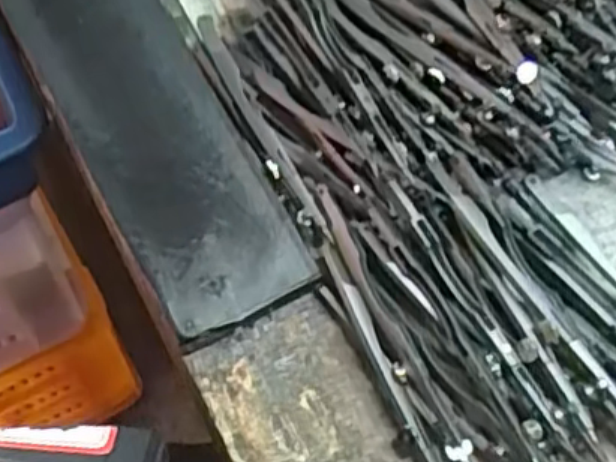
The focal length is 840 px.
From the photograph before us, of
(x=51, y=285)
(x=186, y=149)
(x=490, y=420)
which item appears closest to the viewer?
(x=490, y=420)

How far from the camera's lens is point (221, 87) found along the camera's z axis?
1.106 ft

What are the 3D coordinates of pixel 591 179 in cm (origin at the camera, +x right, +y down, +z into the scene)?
(10.8, -2.0, 34.8)

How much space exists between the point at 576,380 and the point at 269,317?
0.347 ft

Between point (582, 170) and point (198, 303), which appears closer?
point (198, 303)

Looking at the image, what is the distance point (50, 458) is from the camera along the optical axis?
8.86 inches

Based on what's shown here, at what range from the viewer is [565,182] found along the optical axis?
1.146 ft

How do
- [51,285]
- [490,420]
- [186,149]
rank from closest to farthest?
[490,420]
[186,149]
[51,285]

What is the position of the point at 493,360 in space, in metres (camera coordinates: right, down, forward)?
(0.062, 0.044, 0.300)

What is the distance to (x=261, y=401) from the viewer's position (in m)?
0.304

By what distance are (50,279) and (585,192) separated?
15.03 inches

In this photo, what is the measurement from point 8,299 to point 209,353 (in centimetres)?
33.0

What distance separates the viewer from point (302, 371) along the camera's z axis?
310 millimetres

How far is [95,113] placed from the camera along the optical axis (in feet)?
1.082

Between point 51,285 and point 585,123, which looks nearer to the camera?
point 585,123

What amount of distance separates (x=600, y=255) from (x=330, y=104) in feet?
0.377

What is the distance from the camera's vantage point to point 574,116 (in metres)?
0.327

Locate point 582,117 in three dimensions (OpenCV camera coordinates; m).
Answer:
(0.099, -0.042, 0.328)

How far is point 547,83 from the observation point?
1.057 feet

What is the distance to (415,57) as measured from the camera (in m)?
0.325

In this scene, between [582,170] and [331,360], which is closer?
[331,360]

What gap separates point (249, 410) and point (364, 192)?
9.1cm

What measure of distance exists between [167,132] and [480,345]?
14.0cm
